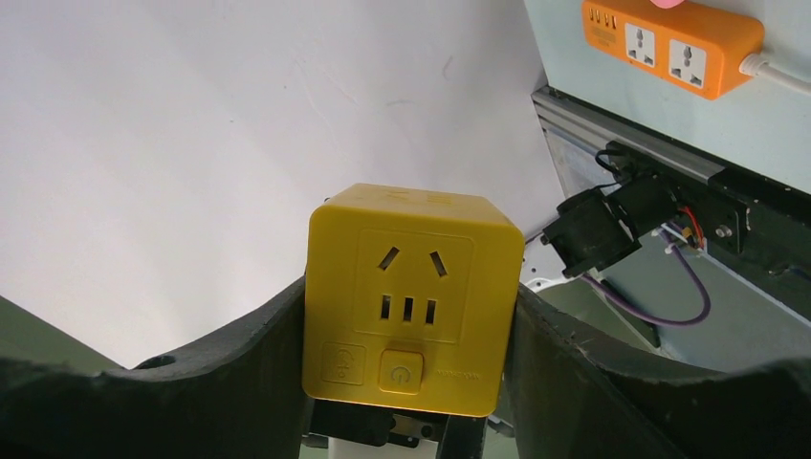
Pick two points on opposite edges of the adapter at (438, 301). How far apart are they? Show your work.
Real size ≈ 5.6 cm
Edge pixels: (306, 287), (511, 310)
Size in the image = √((511 - 306)² + (310 - 287)²) = 206 px
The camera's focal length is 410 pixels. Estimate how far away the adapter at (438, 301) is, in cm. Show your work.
Depth = focal length · real size / size in the image = 410 · 5.6 / 206 = 11.1 cm
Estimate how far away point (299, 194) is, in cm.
71.4
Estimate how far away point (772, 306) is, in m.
0.430
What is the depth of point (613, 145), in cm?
53.4
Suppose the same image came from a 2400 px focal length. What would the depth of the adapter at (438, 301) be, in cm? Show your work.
Depth = focal length · real size / size in the image = 2400 · 5.6 / 206 = 65.2 cm
